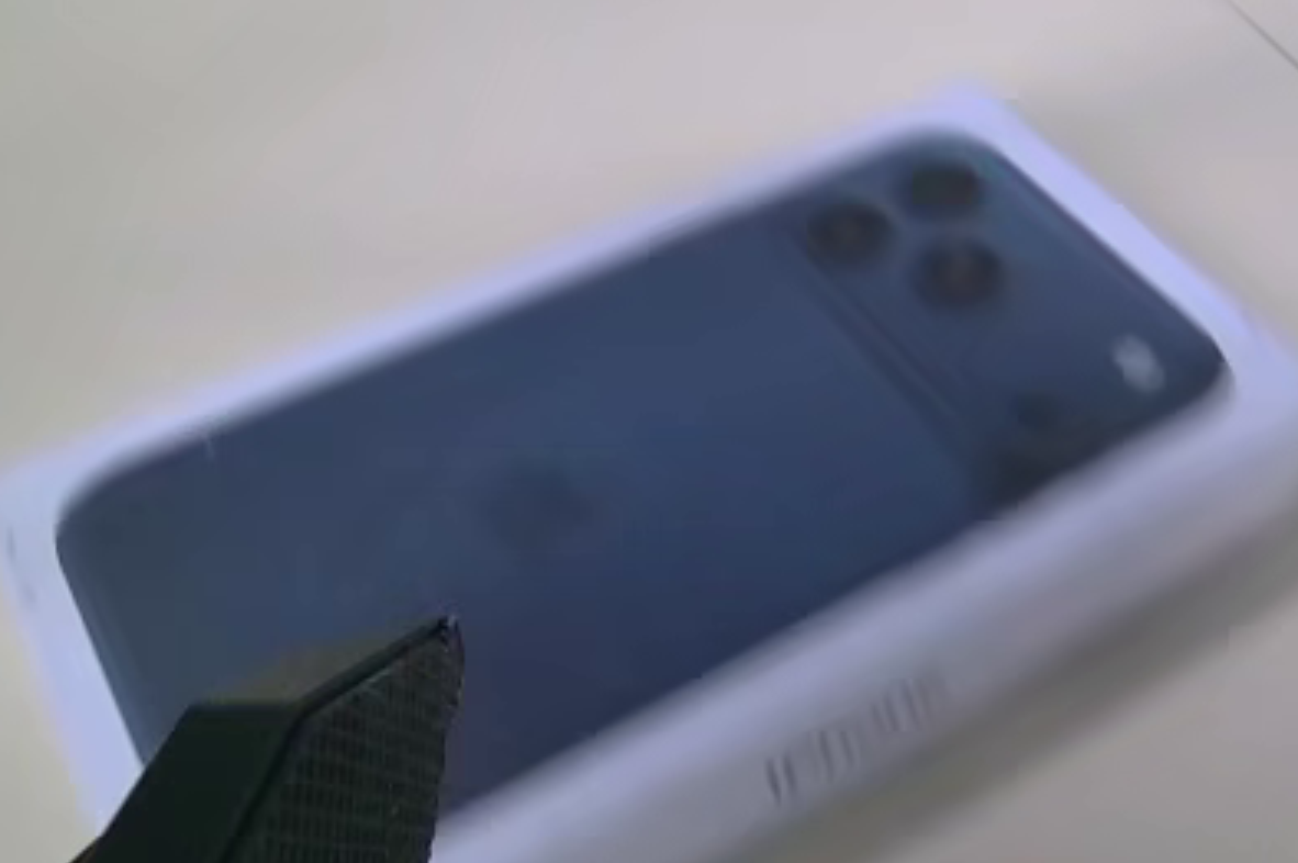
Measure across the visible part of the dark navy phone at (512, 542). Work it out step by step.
Actual size: about 15.8 cm
Edge pixels: (123, 708), (1136, 277)
Apparent size = sqrt((1136 - 123)^2 + (708 - 277)^2) = 1101 px
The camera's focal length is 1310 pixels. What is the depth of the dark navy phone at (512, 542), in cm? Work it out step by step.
Distance = focal length * actual size / apparent size = 1310 * 15.8 / 1101 = 18.8 cm
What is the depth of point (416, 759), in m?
0.090
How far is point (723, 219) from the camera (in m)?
0.212
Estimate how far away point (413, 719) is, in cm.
9.1
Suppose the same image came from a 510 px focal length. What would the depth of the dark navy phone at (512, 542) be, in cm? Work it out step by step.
Distance = focal length * actual size / apparent size = 510 * 15.8 / 1101 = 7.3 cm
